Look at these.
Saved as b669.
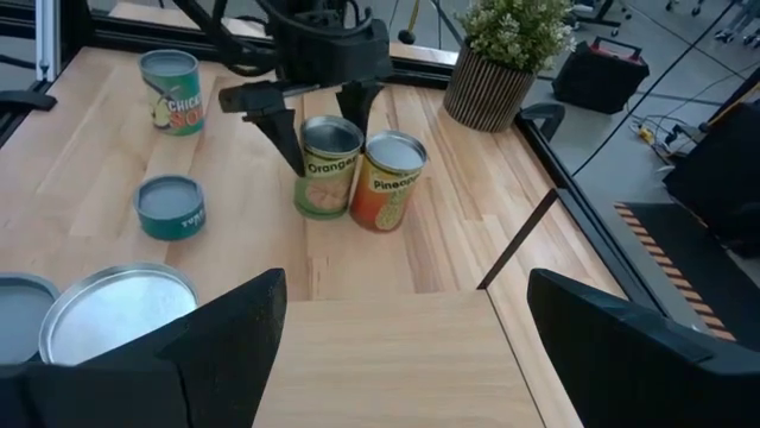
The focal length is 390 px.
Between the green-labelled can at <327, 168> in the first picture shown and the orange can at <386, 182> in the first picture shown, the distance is 65 mm.
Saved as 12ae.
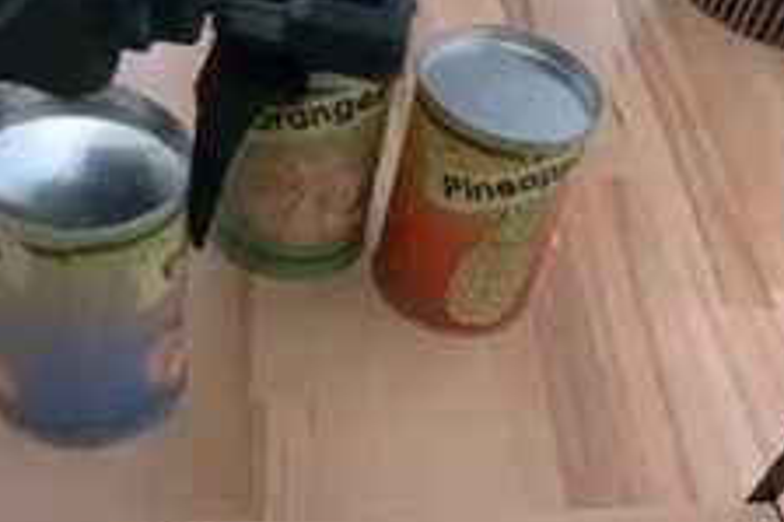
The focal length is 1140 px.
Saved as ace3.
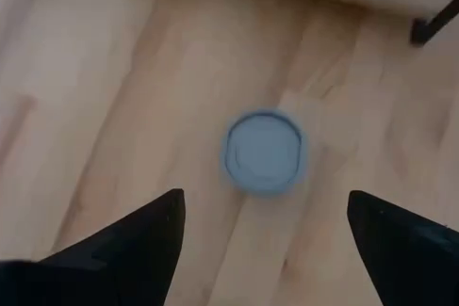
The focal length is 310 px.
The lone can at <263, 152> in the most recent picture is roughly 61 mm across.
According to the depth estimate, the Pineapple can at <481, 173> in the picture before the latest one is 401 mm from the camera.
